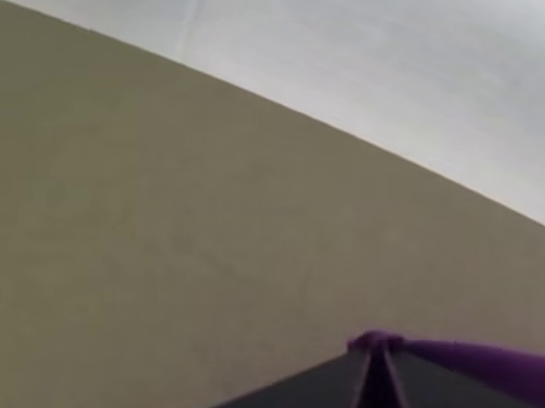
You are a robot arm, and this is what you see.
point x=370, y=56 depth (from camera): 357 millimeters
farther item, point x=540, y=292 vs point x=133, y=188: point x=540, y=292
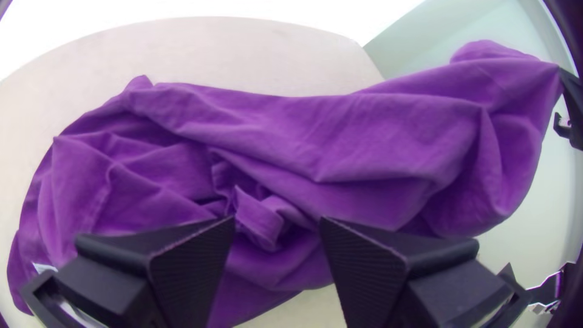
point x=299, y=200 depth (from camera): 132 millimeters
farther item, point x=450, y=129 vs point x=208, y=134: point x=208, y=134
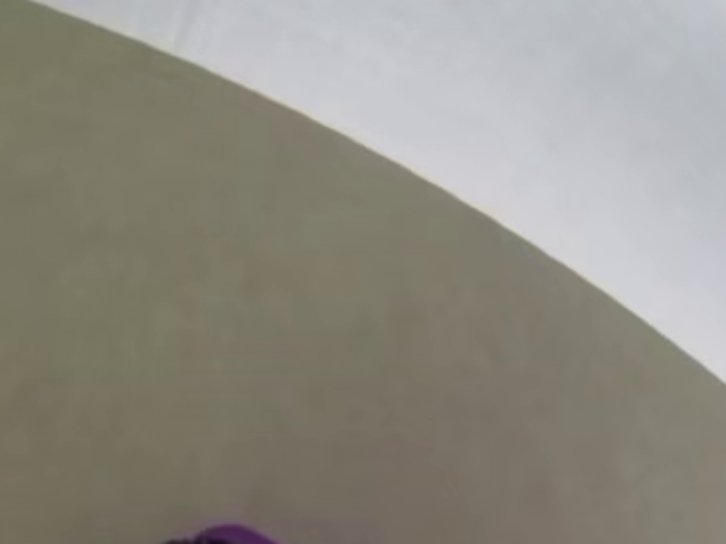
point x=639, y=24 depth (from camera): 236 millimeters
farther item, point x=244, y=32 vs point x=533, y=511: point x=244, y=32
